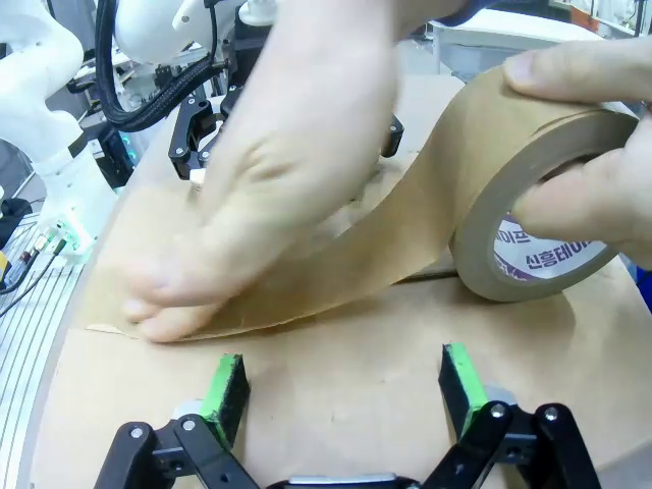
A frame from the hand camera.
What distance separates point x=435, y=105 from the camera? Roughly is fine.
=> ~0.6 m
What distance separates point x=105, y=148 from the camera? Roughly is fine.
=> ~1.5 m
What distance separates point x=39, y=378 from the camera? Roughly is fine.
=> ~0.4 m
